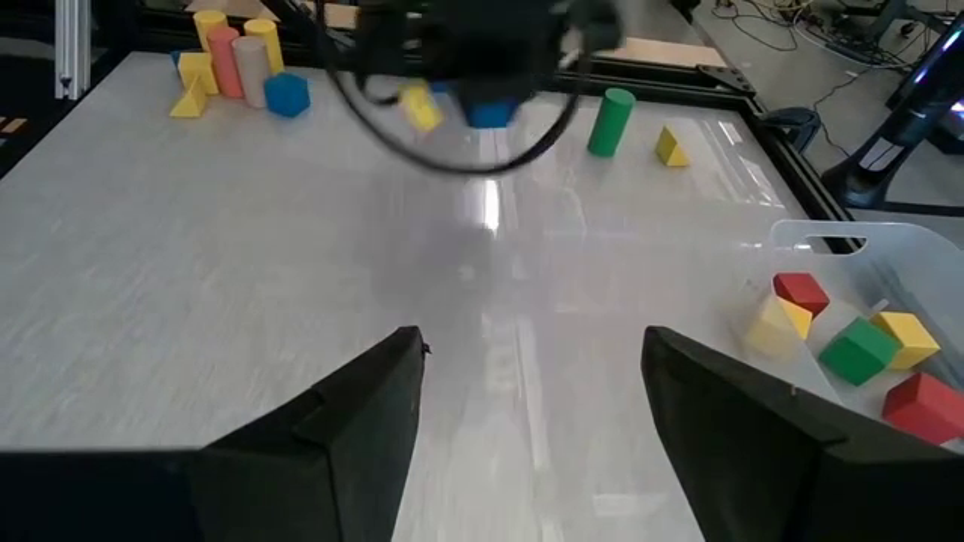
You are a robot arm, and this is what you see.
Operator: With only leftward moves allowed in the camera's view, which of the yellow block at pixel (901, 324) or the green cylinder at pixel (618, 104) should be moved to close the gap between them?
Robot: the yellow block
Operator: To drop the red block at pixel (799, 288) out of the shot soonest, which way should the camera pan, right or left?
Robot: left
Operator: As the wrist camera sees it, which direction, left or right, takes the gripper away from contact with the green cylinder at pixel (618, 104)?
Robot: left
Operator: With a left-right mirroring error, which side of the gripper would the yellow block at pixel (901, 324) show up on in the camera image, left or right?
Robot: left
